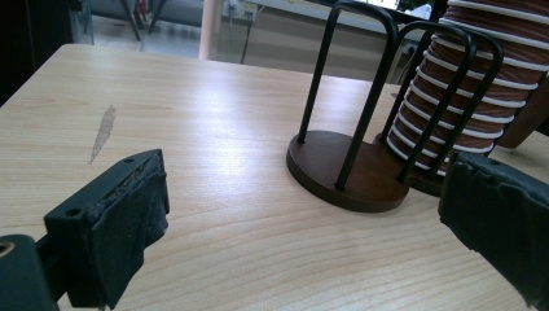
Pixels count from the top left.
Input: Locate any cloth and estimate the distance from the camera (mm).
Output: not in frame
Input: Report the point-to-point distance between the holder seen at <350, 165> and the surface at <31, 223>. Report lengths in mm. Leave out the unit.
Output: 185
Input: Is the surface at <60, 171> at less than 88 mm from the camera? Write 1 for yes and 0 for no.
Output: 0
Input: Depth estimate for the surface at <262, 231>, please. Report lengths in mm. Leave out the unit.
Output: 169
